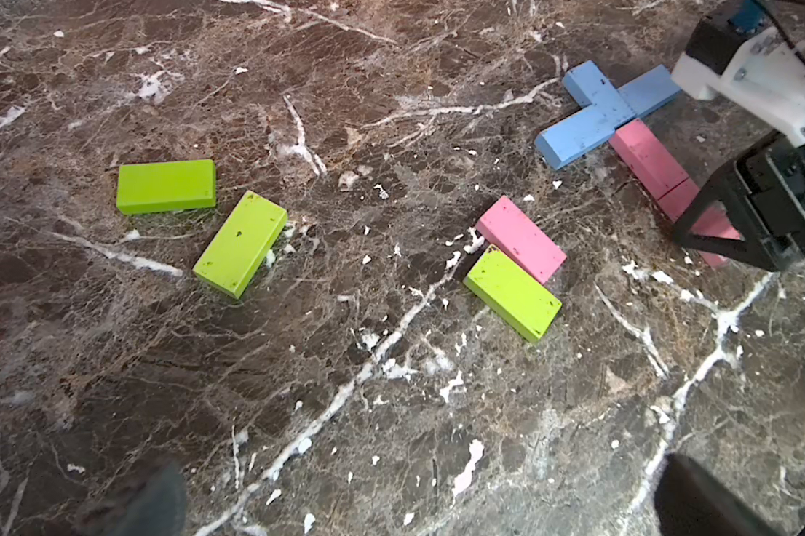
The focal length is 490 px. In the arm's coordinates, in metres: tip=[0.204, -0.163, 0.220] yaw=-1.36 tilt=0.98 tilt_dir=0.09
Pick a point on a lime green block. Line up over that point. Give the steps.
Lime green block: at (514, 295)
Spot straight below the gripper: (357, 486)
Error right in the picture ≈ 0.098 m
Error up in the picture ≈ 0.104 m
Picture right, in the arm's axes = (cos(yaw), sin(yaw)) = (cos(-1.36), sin(-1.36)) = (0.209, -0.978)
Picture up, in the arm's axes = (-sin(yaw), cos(yaw)) = (0.978, 0.209)
Move = error right × picture right + error up × picture up = 0.098 × (0.209, -0.978) + 0.104 × (0.978, 0.209) = (0.122, -0.074) m
Goal = tip + move = (0.204, -0.163) + (0.122, -0.074) = (0.326, -0.237) m
Distance to move = √(0.122² + (-0.074)²) = 0.143 m
Lined up to begin with (within 0.02 m)? 0.143 ≥ 0.02, so no
